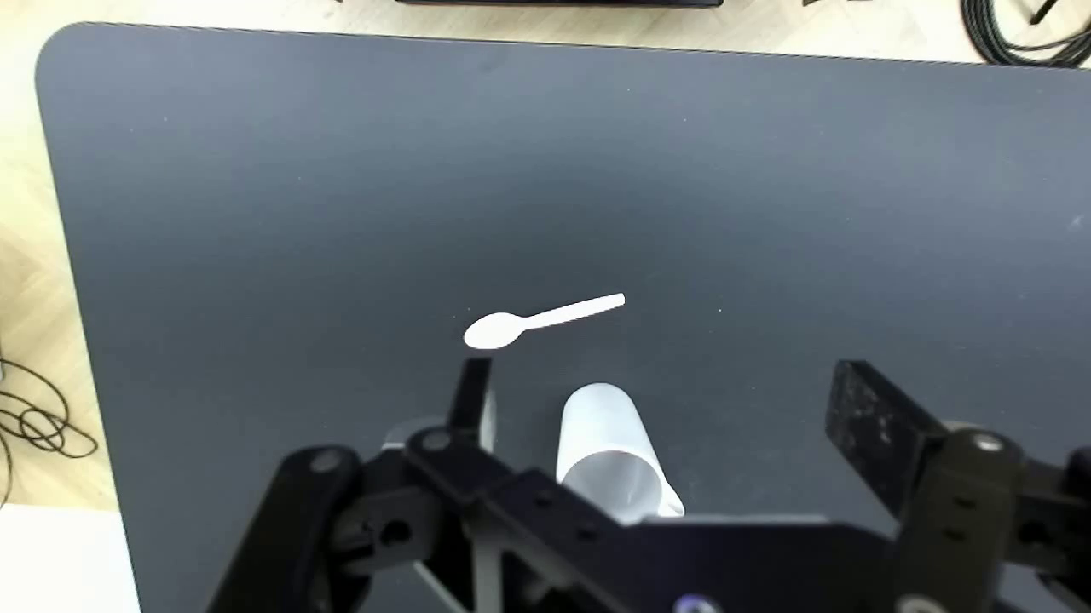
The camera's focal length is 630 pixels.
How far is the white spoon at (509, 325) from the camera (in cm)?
57.0
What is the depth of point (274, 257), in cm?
55.2
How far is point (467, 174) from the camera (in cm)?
52.6
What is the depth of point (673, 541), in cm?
8.9
